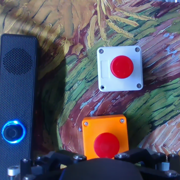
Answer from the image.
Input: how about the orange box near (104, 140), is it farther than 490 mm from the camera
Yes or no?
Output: No
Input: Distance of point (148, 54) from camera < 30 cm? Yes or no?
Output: No
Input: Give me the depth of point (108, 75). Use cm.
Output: 35.5 cm
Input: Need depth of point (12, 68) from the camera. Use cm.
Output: 37.4 cm
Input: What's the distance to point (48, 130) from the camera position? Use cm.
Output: 42.6 cm
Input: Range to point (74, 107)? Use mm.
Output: 426 mm
